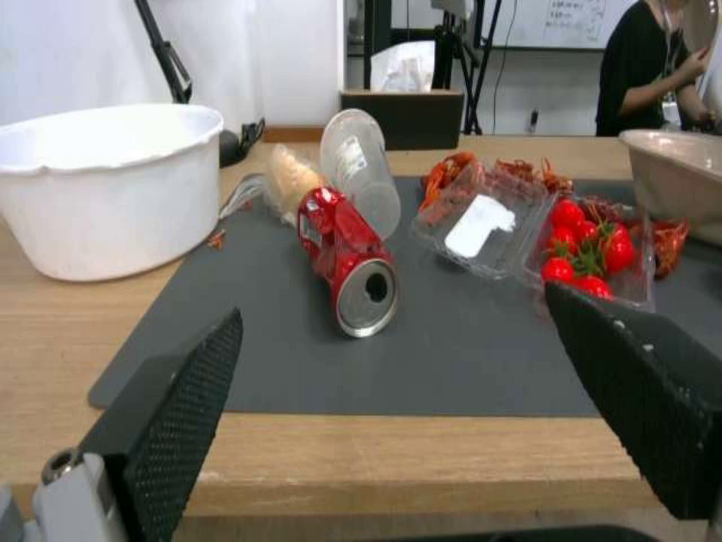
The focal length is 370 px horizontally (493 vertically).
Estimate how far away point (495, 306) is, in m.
0.322
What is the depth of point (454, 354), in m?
0.278
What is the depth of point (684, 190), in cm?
40.7
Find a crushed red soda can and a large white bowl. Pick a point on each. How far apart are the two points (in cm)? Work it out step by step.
Crushed red soda can: at (347, 253), depth ~ 27.6 cm
Large white bowl: at (109, 189), depth ~ 31.1 cm
Gap in the image plane ~ 20.9 cm
Depth gap = 31.1 - 27.6 = 3.5 cm
Distance = sqrt(gap in the image plane**2 + depth gap**2) = sqrt(20.9**2 + 3.5**2) = 21.2 cm
